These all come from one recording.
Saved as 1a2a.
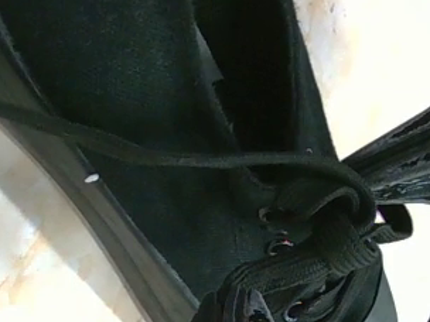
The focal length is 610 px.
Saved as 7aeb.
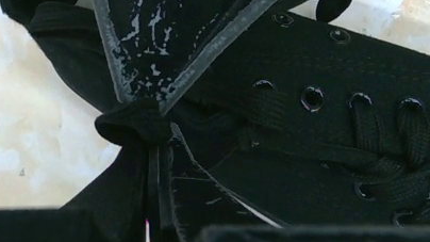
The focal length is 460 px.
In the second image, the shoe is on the right.
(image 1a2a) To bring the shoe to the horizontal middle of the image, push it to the right.
